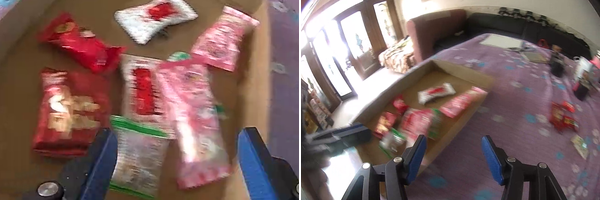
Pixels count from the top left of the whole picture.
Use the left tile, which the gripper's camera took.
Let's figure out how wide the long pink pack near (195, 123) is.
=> about 37 mm
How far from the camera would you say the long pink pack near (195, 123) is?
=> about 200 mm
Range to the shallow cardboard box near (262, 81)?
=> about 241 mm
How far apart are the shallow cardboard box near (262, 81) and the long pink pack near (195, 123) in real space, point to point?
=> about 79 mm
